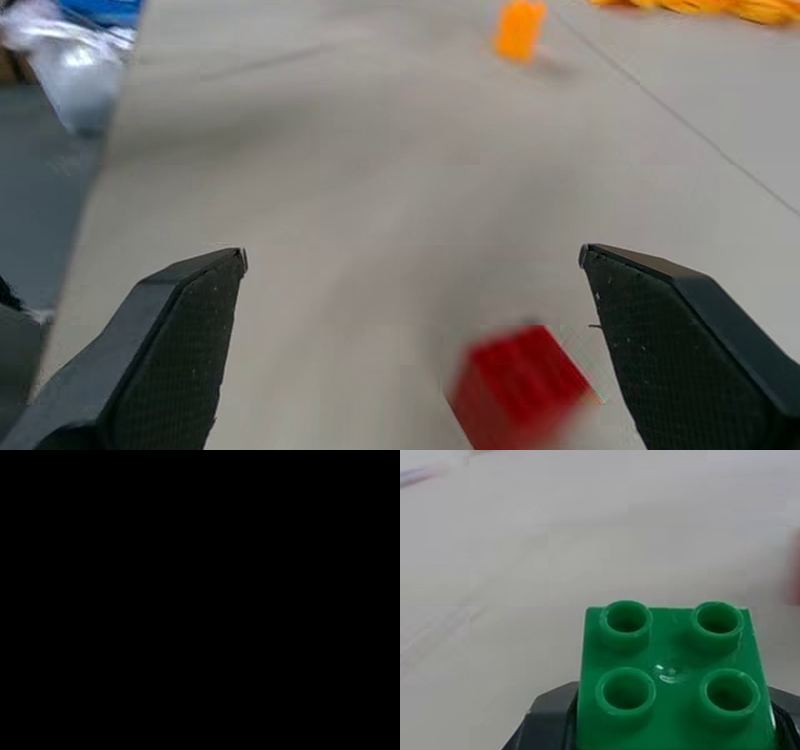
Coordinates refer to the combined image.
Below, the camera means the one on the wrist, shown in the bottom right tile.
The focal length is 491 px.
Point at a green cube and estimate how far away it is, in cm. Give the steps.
Position in the image: (673, 717)
Opposite edges: (577, 721), (774, 723)
Apparent size = sqrt((774 - 577)**2 + (723 - 721)**2) = 197 px
True size ~ 3.1 cm
Depth = focal length * true size / apparent size = 491 * 3.1 / 197 = 7.7 cm
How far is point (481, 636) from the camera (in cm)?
33.2
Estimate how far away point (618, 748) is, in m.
0.074
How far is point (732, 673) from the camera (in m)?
0.078
